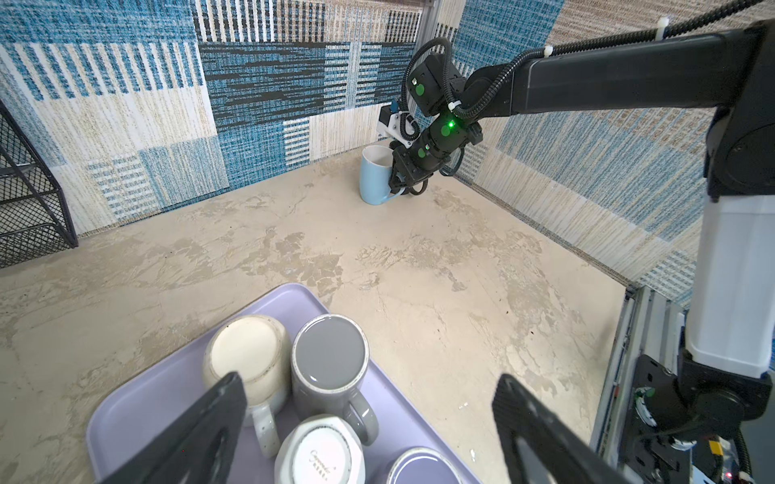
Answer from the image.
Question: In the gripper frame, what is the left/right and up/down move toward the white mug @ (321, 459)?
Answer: left 38 mm, down 154 mm

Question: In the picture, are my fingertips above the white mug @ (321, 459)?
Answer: yes

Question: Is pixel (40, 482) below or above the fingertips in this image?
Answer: below

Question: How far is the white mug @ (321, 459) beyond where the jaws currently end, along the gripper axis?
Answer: 54 mm

